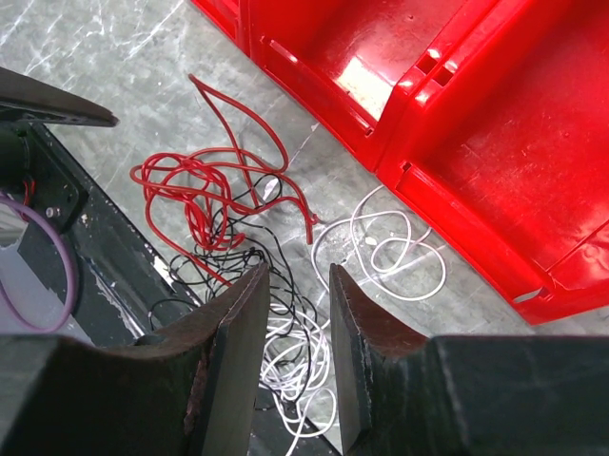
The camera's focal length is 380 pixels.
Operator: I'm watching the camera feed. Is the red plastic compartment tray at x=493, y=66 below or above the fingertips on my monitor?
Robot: Above
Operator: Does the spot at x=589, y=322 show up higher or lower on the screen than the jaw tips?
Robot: Lower
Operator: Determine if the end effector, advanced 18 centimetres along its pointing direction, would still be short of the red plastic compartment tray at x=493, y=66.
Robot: No
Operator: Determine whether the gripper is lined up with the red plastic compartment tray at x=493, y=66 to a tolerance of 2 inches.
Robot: No
